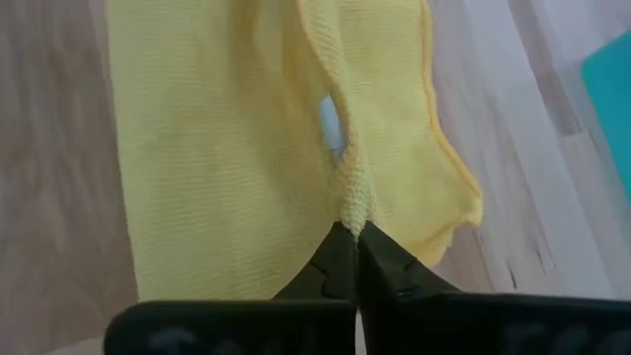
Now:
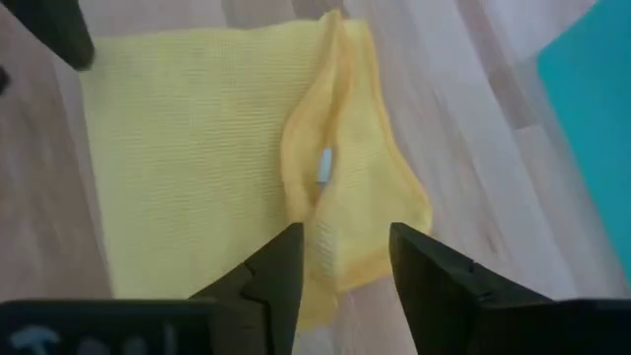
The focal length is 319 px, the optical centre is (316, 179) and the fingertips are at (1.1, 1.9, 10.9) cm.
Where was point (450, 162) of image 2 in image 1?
[499, 164]
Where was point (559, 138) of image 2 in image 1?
[604, 149]
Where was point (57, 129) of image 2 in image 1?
[92, 85]
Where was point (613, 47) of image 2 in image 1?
out of view
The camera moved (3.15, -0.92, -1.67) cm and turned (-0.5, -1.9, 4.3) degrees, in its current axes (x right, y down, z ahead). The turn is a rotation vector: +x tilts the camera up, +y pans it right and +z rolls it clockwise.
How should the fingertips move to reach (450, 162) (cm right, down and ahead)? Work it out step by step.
In image 1: (499, 164)
Lens distortion: small
Corrected for the turn = (499, 164) rotated by (0.5, 1.9, -4.3) degrees = (512, 147)
Disparity in x = 512 - 450 = 62 px
Pixels from centre = 512 - 316 = 196 px
Depth = (focal length · move right - pixels from centre · move ahead) / disparity = (319 · 3.15 - 196 · (-1.67)) / 62 = (1004.85 - (-327.32)) / 62 = 1332.17 / 62 = 21.5 cm
Right of the camera = (x - centre x) · depth / focal length = (450 - 316) · 21.5 / 319 = 9.0 cm
Down from the camera = (y - centre y) · depth / focal length = (162 - 179) · 21.5 / 319 = -1.1 cm
From the fingertips = (right, down, depth) - fingertips = (9.0, -1.1, 21.5) - (1.1, 1.9, 10.9) = (7.9, -3.0, 10.6) cm
Would the fingertips close on that exact spot? no
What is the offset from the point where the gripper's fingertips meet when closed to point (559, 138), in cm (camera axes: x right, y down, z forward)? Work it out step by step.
In image 1: (604, 149)
Lens distortion: small
Corrected for the turn = (604, 149) rotated by (0.5, 1.9, -4.3) degrees = (621, 123)
Disparity in x = 621 - 559 = 62 px
Pixels from centre = 621 - 316 = 305 px
Depth = (focal length · move right - pixels from centre · move ahead) / disparity = (319 · 3.15 - 305 · (-1.67)) / 62 = (1004.85 - (-509.35)) / 62 = 1514.2 / 62 = 24.4 cm
Right of the camera ≈ 18.8 cm
Down from the camera ≈ -3.1 cm
From the fingertips = (right, down, depth) - fingertips = (18.8, -3.1, 24.4) - (1.1, 1.9, 10.9) = (17.7, -5.0, 13.5) cm
Would the fingertips close on that exact spot? no
